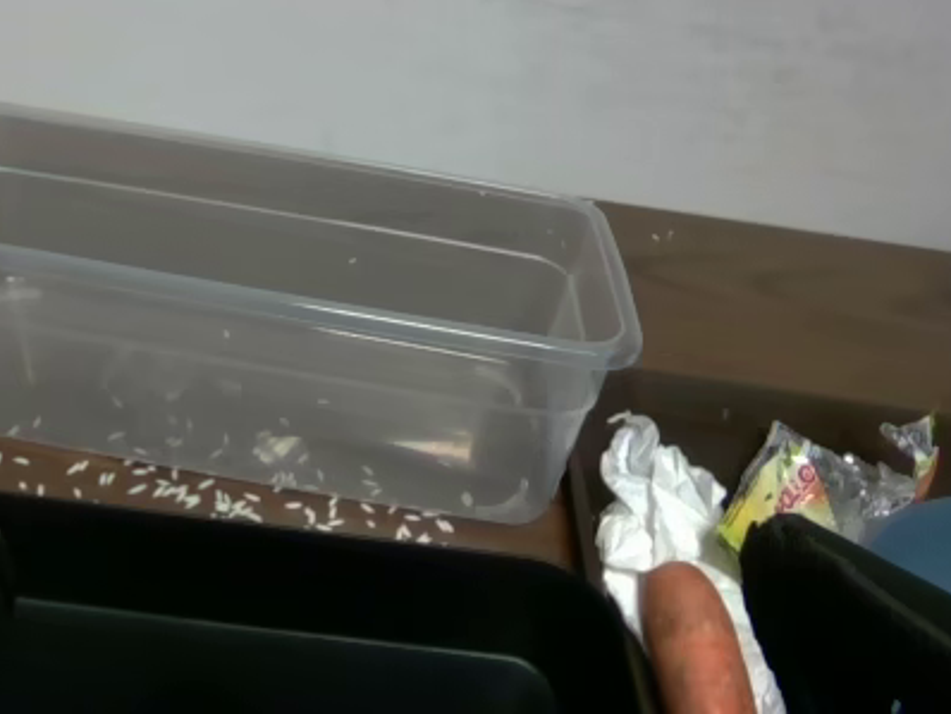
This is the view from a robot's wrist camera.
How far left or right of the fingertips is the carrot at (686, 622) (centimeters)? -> Probably 10.2 cm right.
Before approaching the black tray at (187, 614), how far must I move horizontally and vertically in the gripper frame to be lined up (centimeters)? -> It's 6.5 cm left and 14.2 cm down.
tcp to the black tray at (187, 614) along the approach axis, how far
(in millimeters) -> 114 mm forward.
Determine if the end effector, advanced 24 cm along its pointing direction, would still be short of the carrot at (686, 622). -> No
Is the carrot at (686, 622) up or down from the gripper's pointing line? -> The gripper should go down.
